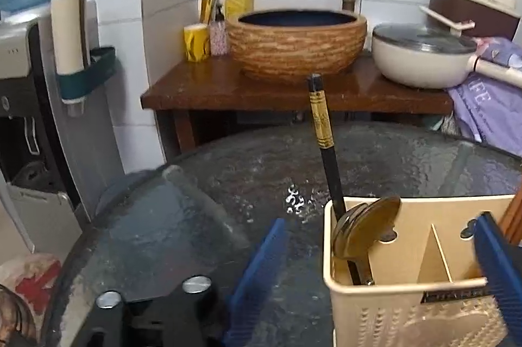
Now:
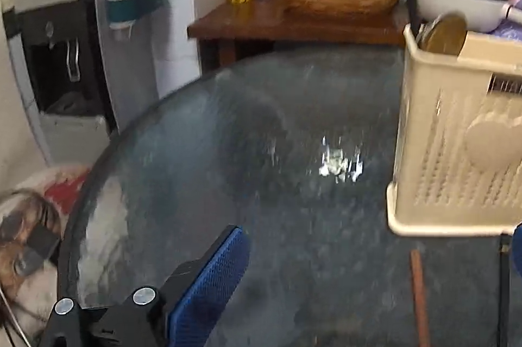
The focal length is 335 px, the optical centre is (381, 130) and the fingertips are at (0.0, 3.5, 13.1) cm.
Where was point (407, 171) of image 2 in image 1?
out of view
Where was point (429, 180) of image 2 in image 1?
out of view
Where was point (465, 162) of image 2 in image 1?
[404, 342]
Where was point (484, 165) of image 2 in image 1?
[425, 341]
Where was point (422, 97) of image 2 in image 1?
[344, 315]
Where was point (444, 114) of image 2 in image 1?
[372, 321]
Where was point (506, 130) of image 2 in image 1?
[446, 322]
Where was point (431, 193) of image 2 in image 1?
out of view
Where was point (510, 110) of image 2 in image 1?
[449, 309]
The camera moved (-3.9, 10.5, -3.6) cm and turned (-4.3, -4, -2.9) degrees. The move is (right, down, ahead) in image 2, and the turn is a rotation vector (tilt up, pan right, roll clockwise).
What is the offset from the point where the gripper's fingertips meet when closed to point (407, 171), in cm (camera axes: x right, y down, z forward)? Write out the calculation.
Match in image 1: out of view, so can't triangulate
Estimated depth ≈ 23.9 cm
Right of the camera = (x − centre x) × depth ÷ focal length = (407 − 381) × 23.9 ÷ 335 = 1.9 cm
Down from the camera = (y − centre y) × depth ÷ focal length = (171 − 130) × 23.9 ÷ 335 = 2.9 cm
From the fingertips = (right, down, depth) − fingertips = (1.9, 2.9, 23.9) − (0.0, 3.5, 13.1) = (1.9, -0.6, 10.8) cm
Between the fingers? no
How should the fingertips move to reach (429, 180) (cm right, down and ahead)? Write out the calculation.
Match in image 1: out of view, so can't triangulate
Estimated depth ≈ 24.3 cm
Right of the camera = (x − centre x) × depth ÷ focal length = (429 − 381) × 24.3 ÷ 335 = 3.5 cm
Down from the camera = (y − centre y) × depth ÷ focal length = (180 − 130) × 24.3 ÷ 335 = 3.6 cm
From the fingertips = (right, down, depth) − fingertips = (3.5, 3.6, 24.3) − (0.0, 3.5, 13.1) = (3.5, 0.1, 11.2) cm
Between the fingers? no
